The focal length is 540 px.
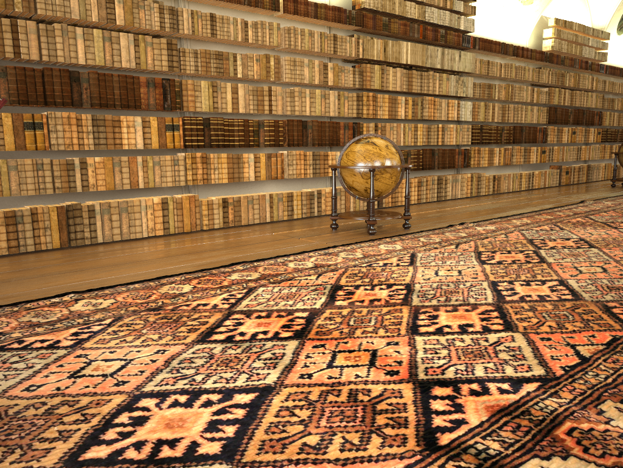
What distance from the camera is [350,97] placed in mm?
10491

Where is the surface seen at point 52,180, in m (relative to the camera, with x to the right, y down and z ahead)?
(-3.44, -0.85, 7.15)

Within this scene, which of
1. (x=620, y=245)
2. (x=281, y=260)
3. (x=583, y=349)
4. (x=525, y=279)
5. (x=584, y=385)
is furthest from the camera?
(x=620, y=245)

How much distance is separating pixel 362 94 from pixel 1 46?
252 inches

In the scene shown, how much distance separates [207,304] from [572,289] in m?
3.07

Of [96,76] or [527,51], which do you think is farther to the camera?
[527,51]

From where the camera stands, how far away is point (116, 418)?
252cm

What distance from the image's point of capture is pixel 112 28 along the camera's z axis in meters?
7.75

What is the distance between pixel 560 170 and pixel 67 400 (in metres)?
15.9

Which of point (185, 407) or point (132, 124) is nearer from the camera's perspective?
point (185, 407)

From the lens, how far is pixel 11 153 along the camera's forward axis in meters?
7.37

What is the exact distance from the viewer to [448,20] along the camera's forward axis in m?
12.2

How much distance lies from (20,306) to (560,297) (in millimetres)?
4379

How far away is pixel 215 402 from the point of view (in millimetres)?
2654

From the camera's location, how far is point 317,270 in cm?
547

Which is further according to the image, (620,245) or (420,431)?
(620,245)

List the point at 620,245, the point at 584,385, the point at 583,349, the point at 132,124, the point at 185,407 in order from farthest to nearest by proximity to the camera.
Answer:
1. the point at 132,124
2. the point at 620,245
3. the point at 583,349
4. the point at 584,385
5. the point at 185,407

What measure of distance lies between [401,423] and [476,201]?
34.1ft

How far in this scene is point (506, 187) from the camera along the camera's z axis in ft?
45.7

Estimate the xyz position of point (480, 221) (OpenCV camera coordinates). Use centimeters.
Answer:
(276, -38, 880)

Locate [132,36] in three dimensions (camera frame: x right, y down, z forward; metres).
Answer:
(-2.52, -2.92, 7.60)

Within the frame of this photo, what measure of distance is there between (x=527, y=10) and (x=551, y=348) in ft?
46.9

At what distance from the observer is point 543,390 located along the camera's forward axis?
2739mm
